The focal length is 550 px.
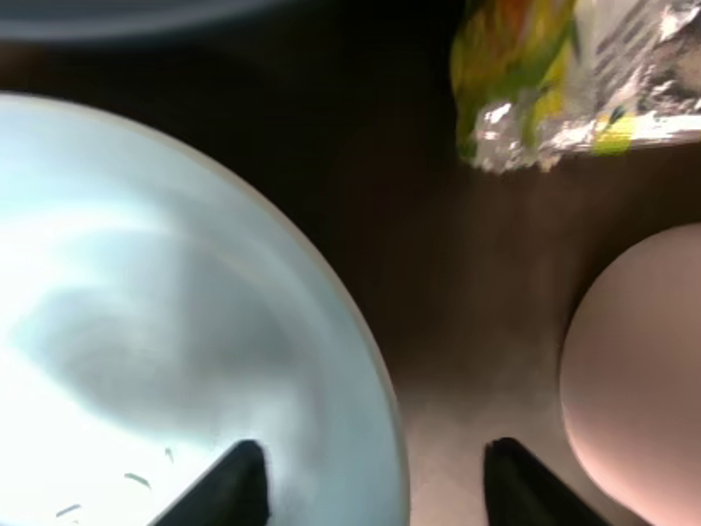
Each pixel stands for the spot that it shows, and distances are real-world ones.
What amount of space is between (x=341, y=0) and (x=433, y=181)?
45 millimetres

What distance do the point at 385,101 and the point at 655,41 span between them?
6.1 cm

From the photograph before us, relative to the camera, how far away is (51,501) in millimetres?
115

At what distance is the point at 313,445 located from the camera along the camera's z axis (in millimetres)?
106

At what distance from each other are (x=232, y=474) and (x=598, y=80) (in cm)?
7.6

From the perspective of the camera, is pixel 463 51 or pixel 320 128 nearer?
pixel 463 51

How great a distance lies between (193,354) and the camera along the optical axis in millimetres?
113

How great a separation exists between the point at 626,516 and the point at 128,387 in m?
0.121

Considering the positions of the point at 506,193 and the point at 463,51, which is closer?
the point at 463,51

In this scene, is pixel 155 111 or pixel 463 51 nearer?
pixel 463 51

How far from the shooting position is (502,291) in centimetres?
12.9

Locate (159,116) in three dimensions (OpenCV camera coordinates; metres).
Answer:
(-0.042, -0.032, 0.124)

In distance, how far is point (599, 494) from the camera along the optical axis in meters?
0.132

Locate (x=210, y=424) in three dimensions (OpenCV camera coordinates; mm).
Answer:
(-29, 33, 115)

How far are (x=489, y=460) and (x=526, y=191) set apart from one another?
0.064 meters

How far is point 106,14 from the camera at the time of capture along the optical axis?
0.116 m

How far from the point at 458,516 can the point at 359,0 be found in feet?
0.401

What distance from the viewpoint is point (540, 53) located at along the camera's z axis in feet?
0.248

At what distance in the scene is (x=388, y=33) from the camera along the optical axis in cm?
12.5

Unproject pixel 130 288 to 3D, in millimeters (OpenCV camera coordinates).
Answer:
(-43, 5, 111)

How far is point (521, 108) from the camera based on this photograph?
8.2cm
